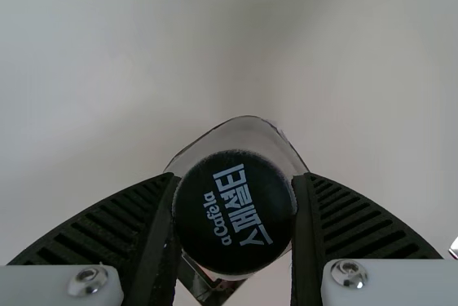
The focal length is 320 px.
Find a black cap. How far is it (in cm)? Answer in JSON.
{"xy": [234, 200], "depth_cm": 10.1}
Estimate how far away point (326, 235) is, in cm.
8.9
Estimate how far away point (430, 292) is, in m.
0.063
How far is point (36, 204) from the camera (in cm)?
27.8
